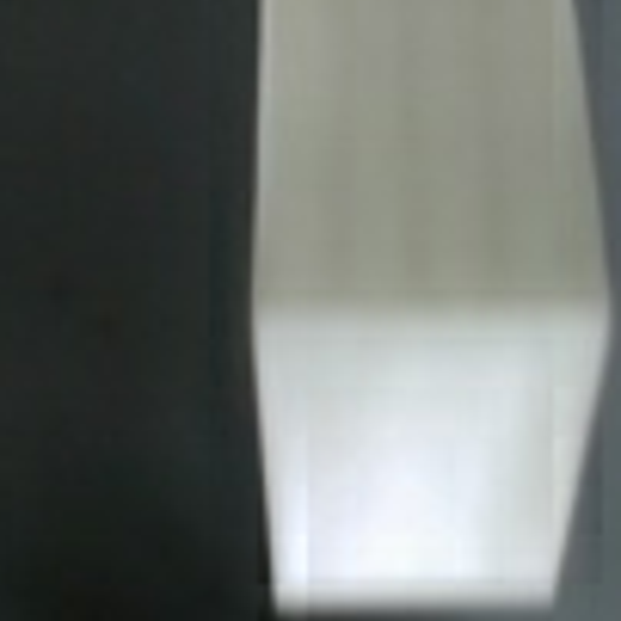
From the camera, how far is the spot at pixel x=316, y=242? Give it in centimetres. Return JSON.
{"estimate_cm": 8.6}

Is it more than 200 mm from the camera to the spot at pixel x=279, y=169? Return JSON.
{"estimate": false}

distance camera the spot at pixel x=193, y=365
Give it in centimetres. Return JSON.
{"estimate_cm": 31.8}

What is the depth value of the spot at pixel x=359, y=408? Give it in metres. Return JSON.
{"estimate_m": 0.089}

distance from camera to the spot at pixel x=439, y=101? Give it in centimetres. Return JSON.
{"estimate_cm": 9.2}

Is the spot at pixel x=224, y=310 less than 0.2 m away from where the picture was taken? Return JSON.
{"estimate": false}

